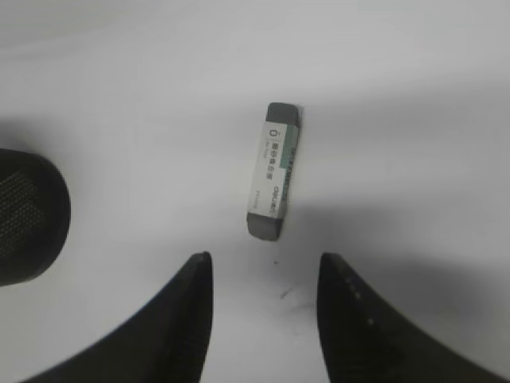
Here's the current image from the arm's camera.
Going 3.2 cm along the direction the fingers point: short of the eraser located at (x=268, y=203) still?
yes

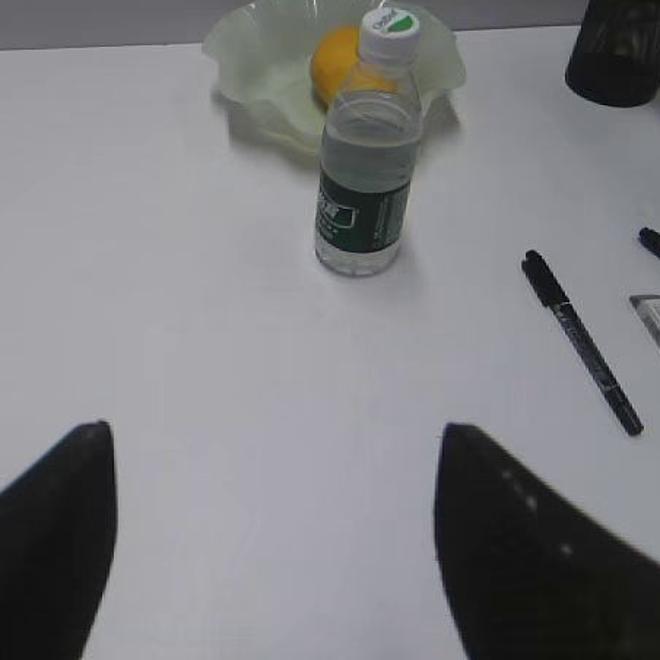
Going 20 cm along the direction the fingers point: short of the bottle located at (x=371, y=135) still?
yes

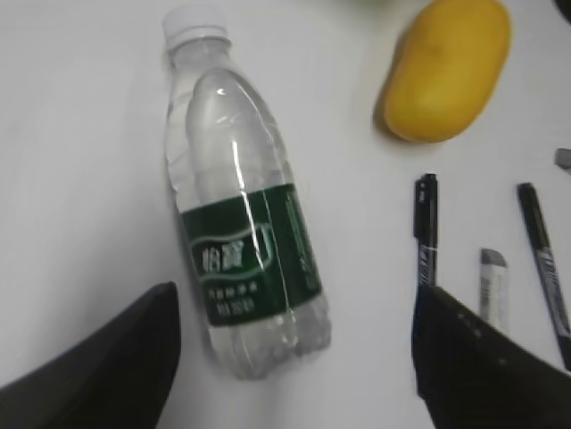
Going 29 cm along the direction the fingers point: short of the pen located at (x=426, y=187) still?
no

